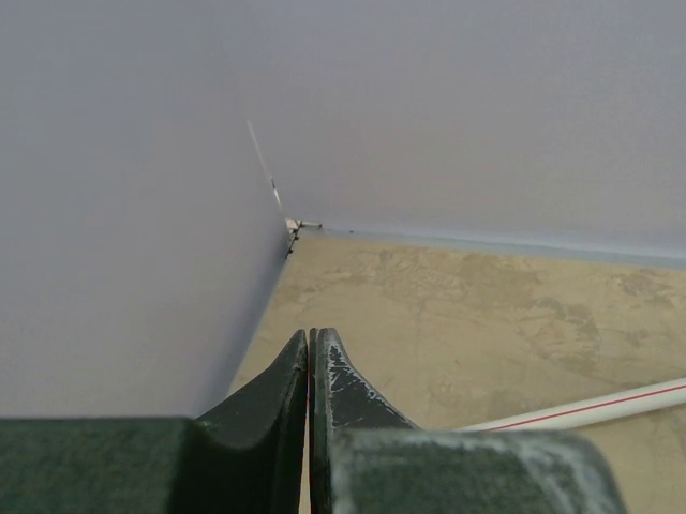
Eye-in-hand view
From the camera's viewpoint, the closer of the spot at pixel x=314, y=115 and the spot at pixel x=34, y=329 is the spot at pixel x=34, y=329.
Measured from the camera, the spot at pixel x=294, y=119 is 62.8 cm away.
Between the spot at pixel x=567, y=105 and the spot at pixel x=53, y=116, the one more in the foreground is the spot at pixel x=53, y=116.
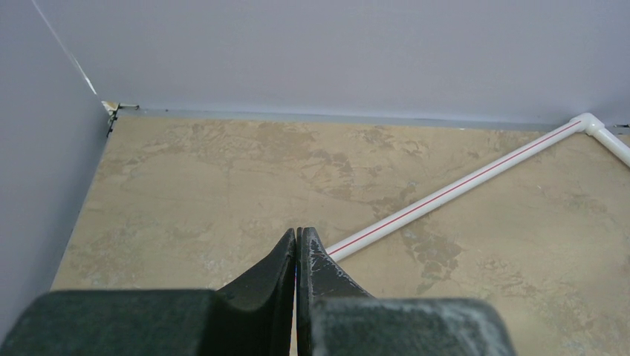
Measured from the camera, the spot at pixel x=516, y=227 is 56.1 cm away.
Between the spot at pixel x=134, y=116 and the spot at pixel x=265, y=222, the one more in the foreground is the spot at pixel x=265, y=222.
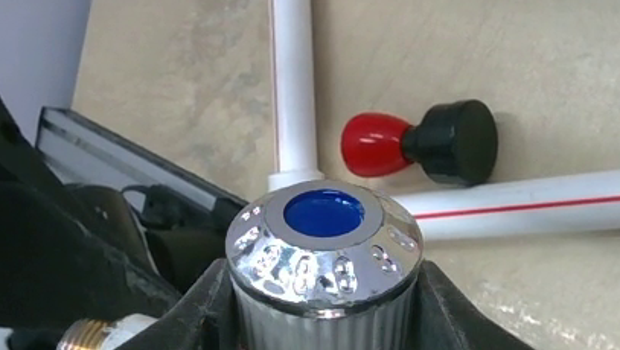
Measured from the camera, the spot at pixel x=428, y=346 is 11.1 cm away.
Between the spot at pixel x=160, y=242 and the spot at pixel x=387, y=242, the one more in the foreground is the spot at pixel x=387, y=242.
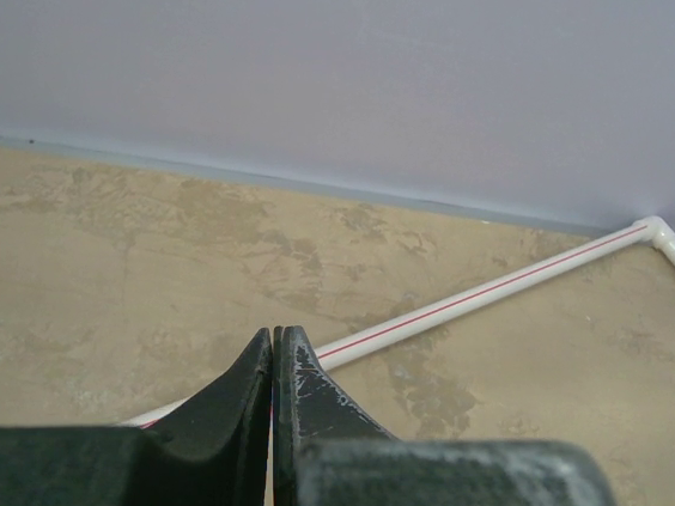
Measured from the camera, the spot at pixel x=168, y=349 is 50.5 cm away.
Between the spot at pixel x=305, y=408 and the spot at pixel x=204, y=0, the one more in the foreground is the spot at pixel x=305, y=408.
